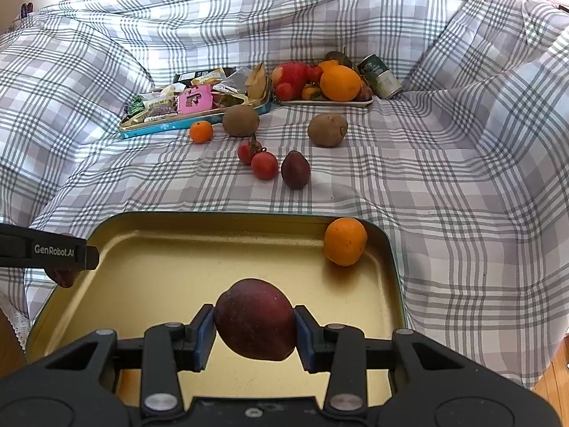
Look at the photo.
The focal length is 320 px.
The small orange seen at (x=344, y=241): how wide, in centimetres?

That'd be about 4.0 centimetres.

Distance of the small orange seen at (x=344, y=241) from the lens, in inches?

10.7 inches or so.

